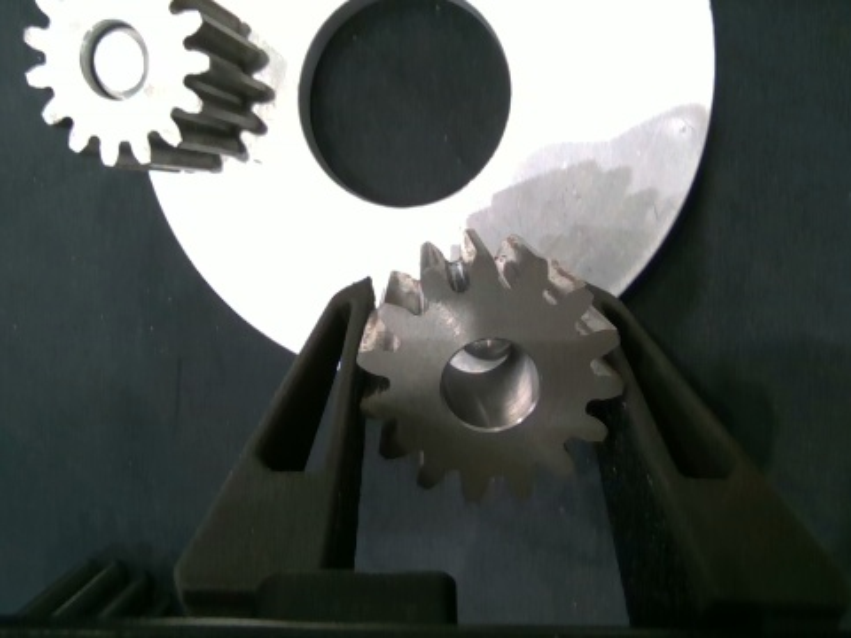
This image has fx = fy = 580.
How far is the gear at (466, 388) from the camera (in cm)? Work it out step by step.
True size ~ 3.8 cm
Opposite edges: (400, 454), (577, 278)
Apparent size = sqrt((577 - 400)**2 + (454 - 278)**2) = 250 px
Depth = focal length * true size / apparent size = 580 * 3.8 / 250 = 8.8 cm
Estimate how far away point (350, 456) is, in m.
0.088
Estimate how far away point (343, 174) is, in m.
0.145
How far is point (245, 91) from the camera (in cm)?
12.7
